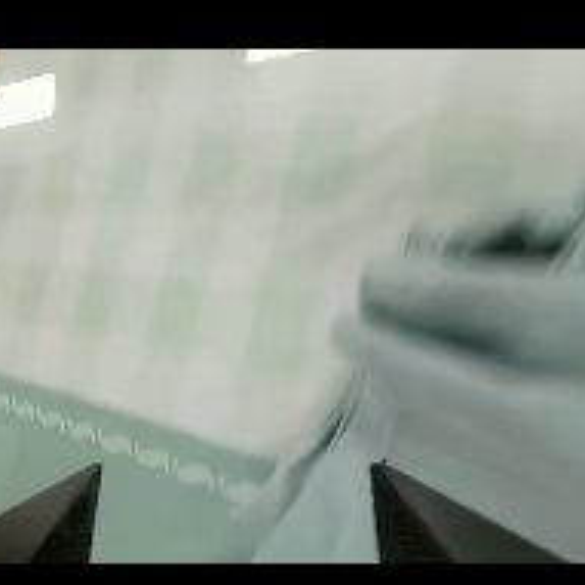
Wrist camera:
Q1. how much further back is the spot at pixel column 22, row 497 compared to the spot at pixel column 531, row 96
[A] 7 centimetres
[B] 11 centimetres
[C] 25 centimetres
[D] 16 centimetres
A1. D

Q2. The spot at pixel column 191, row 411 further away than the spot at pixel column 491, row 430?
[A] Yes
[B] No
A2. A

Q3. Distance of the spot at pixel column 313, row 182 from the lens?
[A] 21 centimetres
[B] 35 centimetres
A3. B

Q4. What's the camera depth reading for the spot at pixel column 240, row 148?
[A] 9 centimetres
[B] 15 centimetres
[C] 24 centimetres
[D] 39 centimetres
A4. D

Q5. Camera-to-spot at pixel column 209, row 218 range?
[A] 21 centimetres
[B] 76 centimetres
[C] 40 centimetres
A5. C

